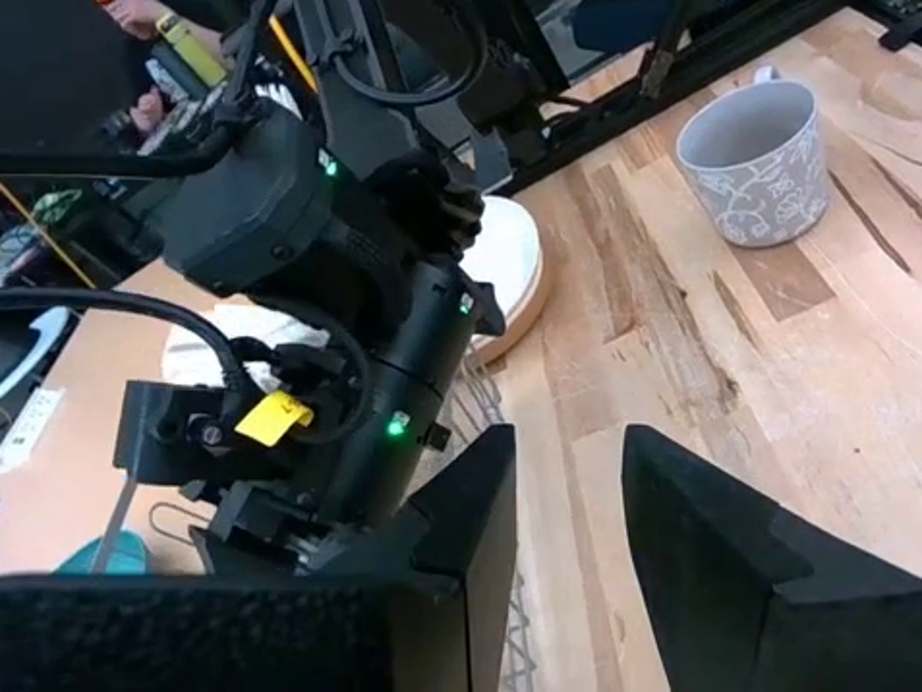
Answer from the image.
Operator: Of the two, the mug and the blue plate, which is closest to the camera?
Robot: The mug
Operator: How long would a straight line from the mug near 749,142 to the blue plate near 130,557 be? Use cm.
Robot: Approximately 75.8 cm
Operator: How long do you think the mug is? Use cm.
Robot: Approximately 13.2 cm
